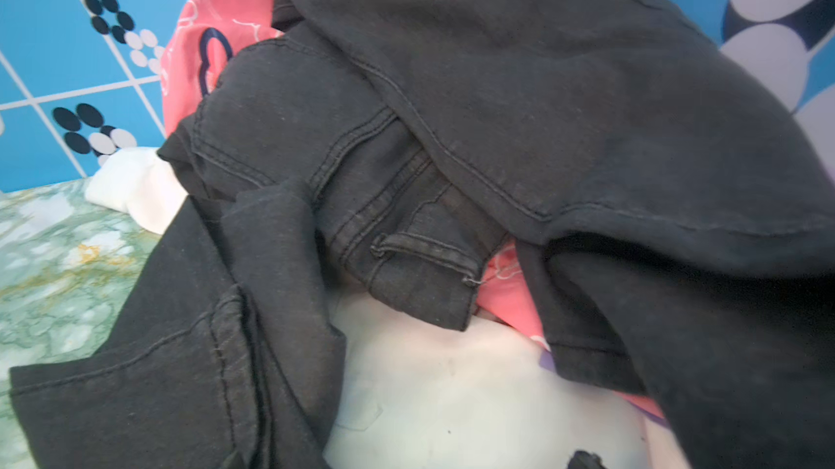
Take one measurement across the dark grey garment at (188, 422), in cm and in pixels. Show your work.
Physical span ≈ 12.8 cm
Edge pixels: (38, 465), (340, 380)
Span in the image = √((340 - 38)² + (465 - 380)²) = 314 px
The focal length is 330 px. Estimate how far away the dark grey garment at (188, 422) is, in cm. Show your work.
Depth = focal length × physical span / span in the image = 330 × 12.8 / 314 = 13.5 cm
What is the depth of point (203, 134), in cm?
20.7
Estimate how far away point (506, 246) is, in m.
0.198
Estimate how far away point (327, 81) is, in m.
0.210
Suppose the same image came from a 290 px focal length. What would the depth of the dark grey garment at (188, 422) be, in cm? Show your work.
Depth = focal length × physical span / span in the image = 290 × 12.8 / 314 = 11.8 cm
